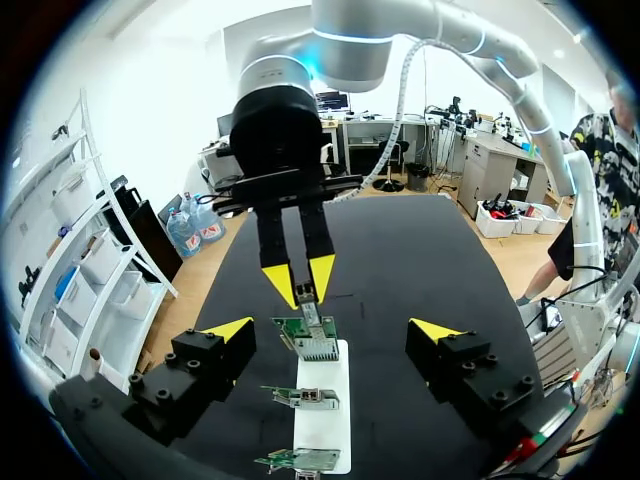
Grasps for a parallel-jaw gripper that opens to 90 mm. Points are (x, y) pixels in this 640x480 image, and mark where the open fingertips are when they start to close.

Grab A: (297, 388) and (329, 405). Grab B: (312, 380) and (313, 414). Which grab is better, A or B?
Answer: B

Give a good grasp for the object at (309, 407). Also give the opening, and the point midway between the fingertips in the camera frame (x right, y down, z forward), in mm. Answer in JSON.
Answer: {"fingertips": [[305, 383], [307, 411]], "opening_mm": 38, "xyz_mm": [-27, 179, 198]}

